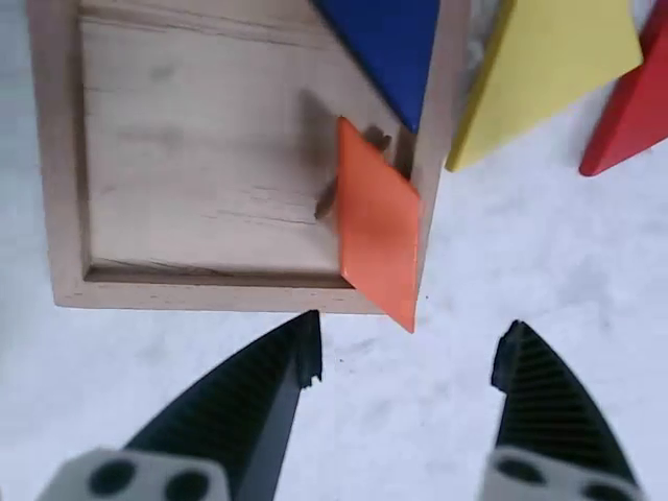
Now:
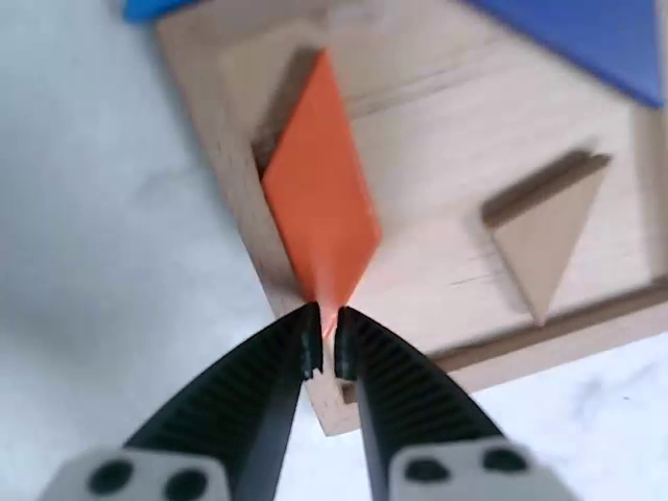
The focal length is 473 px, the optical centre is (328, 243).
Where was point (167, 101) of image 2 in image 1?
out of view
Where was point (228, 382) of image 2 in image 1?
on the gripper
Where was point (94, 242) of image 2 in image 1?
out of view
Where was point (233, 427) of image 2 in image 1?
on the gripper
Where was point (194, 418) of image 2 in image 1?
on the gripper
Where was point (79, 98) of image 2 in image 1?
out of view
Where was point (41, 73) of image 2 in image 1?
out of view
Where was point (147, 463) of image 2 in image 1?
on the gripper
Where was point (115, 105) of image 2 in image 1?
out of view
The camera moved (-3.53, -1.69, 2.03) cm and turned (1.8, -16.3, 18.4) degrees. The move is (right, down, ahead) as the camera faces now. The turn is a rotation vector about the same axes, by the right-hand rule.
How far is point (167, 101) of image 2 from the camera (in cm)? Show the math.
Same point in image 1: out of view, so can't triangulate
Depth by eye ≈ 12.4 cm
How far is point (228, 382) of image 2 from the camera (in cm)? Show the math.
Same point in image 1: it moves with the camera, so can't triangulate
Depth by eye ≈ 9.6 cm
